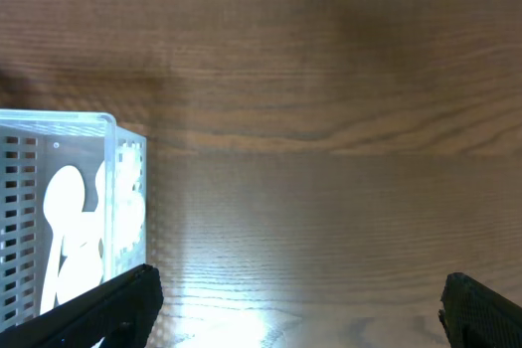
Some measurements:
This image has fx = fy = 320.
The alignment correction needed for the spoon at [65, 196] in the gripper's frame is 24.0cm left and 8.2cm down.
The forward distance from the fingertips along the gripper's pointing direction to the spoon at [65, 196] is 21.4cm.
